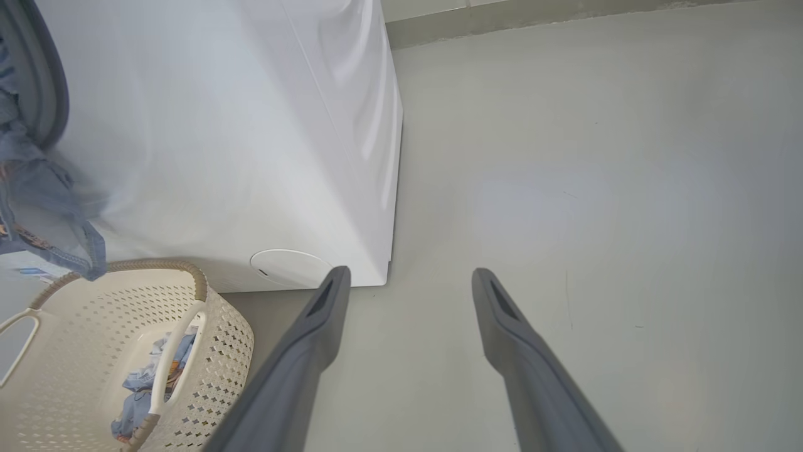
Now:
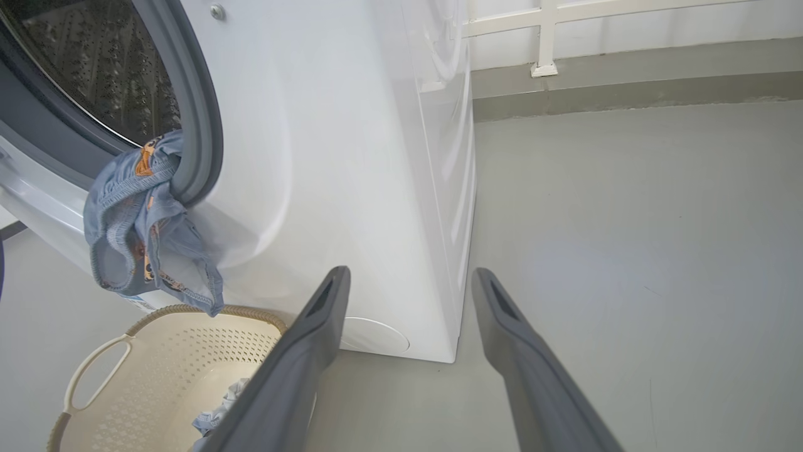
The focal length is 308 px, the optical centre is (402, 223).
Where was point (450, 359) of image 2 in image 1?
[382, 281]
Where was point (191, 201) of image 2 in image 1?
[47, 140]
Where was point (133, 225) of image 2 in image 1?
out of view
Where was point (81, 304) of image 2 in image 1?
out of view
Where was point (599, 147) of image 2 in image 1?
[521, 64]
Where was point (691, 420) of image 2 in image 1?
[597, 302]
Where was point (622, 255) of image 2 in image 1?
[540, 165]
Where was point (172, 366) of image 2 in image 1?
[94, 337]
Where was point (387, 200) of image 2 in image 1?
[253, 100]
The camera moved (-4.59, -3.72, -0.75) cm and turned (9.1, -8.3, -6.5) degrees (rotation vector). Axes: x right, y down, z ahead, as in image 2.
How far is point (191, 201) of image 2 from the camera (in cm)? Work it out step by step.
In image 1: (47, 140)
Lens distortion: too large to triangulate
Depth: about 29.8 cm
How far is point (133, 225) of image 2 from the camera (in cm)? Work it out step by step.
In image 1: out of view, so can't triangulate
Depth: about 29.0 cm
